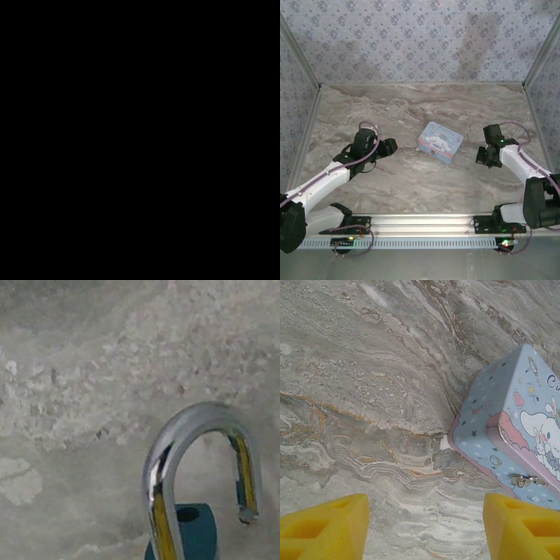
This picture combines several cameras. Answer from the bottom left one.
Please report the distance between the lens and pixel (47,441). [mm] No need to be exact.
126 mm

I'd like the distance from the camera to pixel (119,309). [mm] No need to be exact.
122 mm

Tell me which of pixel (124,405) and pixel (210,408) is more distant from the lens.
pixel (124,405)

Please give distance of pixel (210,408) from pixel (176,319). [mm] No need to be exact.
47 mm

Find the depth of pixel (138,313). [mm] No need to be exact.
121 mm

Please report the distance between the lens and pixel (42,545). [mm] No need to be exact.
128 mm

